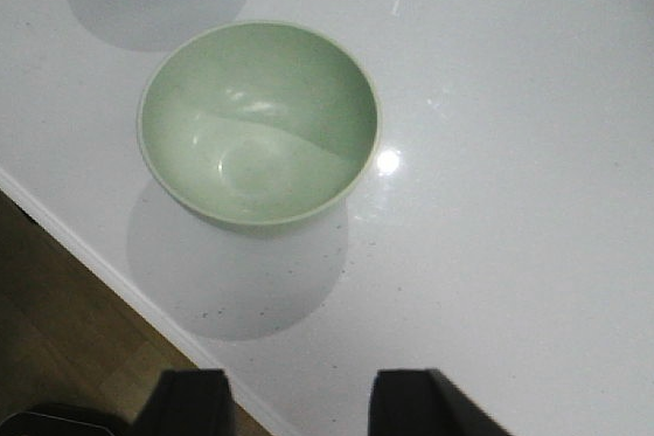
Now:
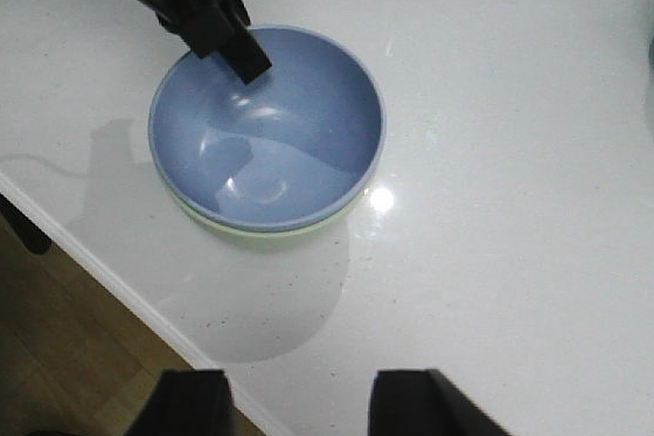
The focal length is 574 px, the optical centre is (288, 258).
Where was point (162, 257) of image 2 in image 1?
[155, 244]
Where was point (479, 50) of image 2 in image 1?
[490, 15]
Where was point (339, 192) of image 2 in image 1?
[339, 174]
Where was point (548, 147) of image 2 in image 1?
[562, 121]
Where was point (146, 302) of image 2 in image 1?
[139, 291]
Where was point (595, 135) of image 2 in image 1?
[612, 107]
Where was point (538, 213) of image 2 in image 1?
[551, 193]
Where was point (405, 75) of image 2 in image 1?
[411, 43]
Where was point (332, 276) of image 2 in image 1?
[332, 262]
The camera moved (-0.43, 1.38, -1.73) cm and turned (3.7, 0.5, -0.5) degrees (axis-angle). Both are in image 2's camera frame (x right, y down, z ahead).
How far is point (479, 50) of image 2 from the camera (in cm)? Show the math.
Match in image 1: (490, 15)
Lens distortion: small
Without the rotation = (490, 15) rotated by (-3.7, -0.5, 0.5) degrees = (481, 60)
Shift in y = 60 - 50 = 10 px
Pixels from centre = 60 - 258 = -198 px
Depth = (focal length * move down - pixels from centre * move ahead) / shift = (574 * 1.38 - (-198) * (-1.73)) / 10 = (792.12 - 342.54) / 10 = 449.58 / 10 = 45.0 cm
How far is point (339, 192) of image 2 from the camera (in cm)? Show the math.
Match in image 1: (339, 174)
Lens distortion: small
Without the rotation = (339, 174) rotated by (-3.7, -0.5, 0.5) degrees = (334, 212)
Shift in y = 212 - 192 = 20 px
Pixels from centre = 212 - 258 = -46 px
Depth = (focal length * move down - pixels from centre * move ahead) / shift = (574 * 1.38 - (-46) * (-1.73)) / 20 = (792.12 - 79.58) / 20 = 712.54 / 20 = 35.6 cm
